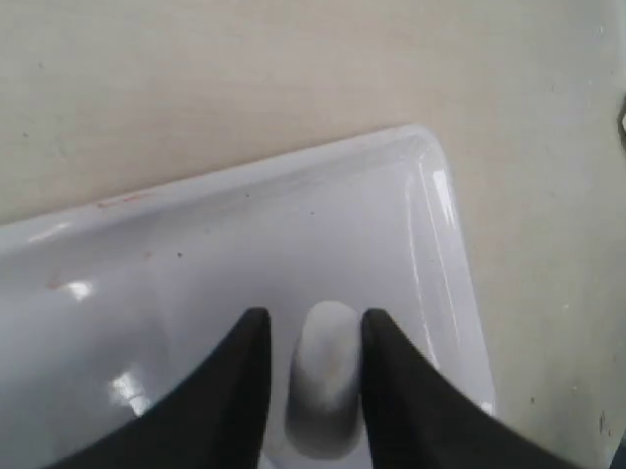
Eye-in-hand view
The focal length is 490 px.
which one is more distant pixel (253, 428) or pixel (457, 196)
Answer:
Pixel (457, 196).
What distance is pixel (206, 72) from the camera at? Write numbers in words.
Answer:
Seventeen centimetres.
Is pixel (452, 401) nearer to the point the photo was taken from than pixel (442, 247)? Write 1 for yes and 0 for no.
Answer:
1
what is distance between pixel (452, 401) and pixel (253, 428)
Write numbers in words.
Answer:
Four centimetres.
